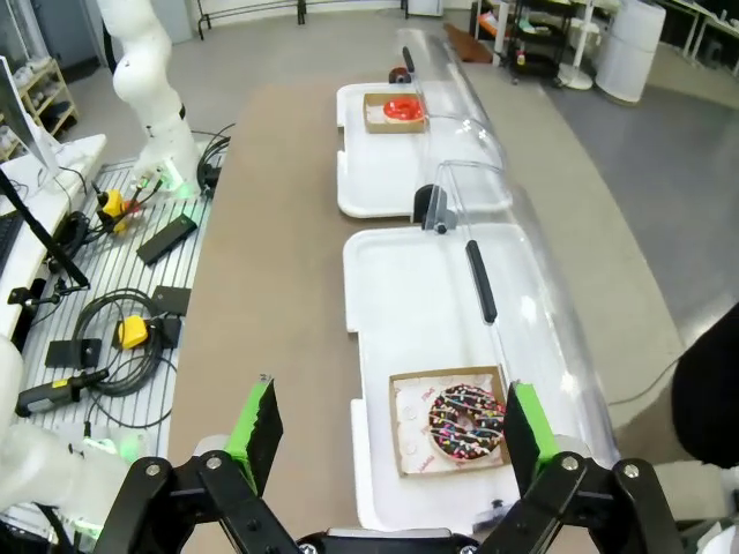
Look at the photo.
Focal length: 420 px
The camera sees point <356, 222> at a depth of 0.71m.
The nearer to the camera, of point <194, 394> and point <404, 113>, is point <194, 394>.
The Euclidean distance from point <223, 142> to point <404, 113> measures 0.49m.
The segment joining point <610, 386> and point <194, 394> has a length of 1.47m.
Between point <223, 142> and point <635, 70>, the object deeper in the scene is point <635, 70>.
